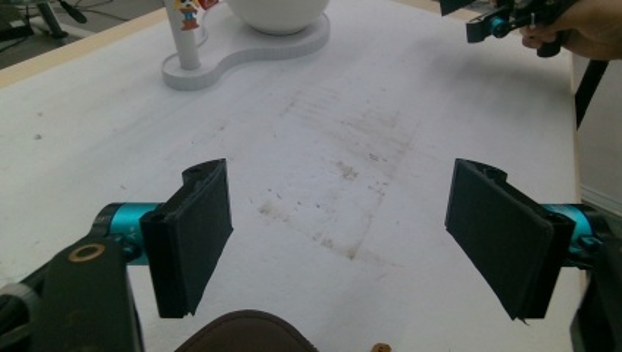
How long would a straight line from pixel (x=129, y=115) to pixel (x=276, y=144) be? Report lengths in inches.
5.6
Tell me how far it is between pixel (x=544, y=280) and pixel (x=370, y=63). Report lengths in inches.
14.1
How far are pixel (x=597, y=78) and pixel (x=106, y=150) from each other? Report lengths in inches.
20.3
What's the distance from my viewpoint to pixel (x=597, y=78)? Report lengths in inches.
14.3
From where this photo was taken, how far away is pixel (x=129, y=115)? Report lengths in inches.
11.5
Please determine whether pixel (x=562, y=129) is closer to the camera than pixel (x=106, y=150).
nope
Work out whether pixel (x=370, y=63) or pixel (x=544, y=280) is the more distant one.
pixel (x=370, y=63)
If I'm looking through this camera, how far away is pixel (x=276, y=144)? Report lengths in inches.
11.1
